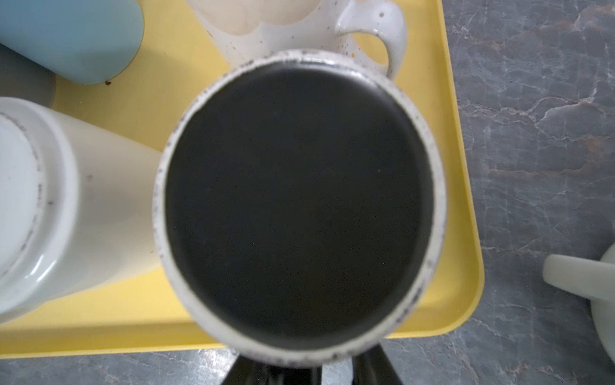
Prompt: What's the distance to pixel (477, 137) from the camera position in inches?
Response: 6.1

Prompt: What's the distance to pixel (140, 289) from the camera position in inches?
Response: 6.5

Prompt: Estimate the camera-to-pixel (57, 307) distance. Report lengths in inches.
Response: 6.6

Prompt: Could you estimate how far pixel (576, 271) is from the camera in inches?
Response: 4.3

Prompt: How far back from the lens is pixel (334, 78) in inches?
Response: 2.6

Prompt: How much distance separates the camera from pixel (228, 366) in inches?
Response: 6.2

